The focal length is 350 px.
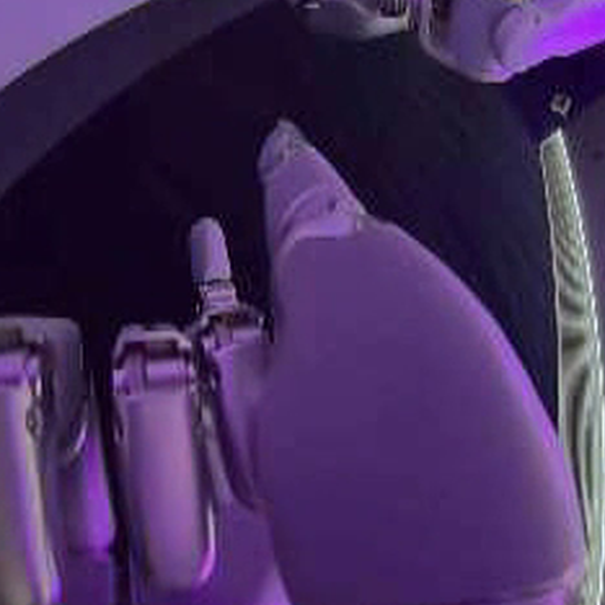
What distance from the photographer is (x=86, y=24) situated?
18.4 cm

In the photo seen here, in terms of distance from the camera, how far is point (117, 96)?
30.2 cm

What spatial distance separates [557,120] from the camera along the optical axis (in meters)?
2.117

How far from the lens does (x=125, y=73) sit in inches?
11.58
